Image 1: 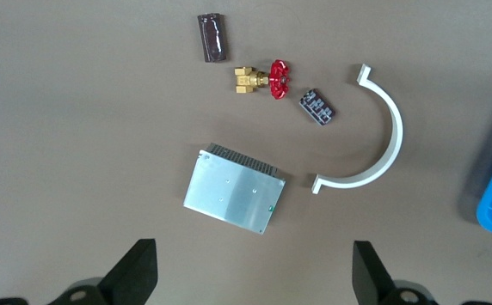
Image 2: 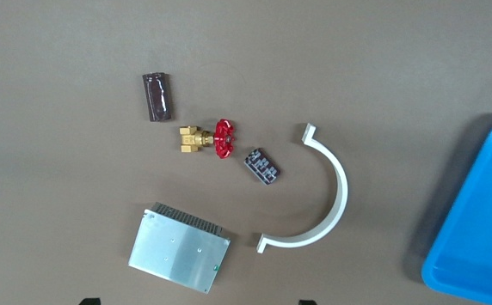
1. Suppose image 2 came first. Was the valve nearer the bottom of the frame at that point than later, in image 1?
Yes
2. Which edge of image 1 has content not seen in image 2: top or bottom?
Bottom
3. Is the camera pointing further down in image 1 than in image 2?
Yes
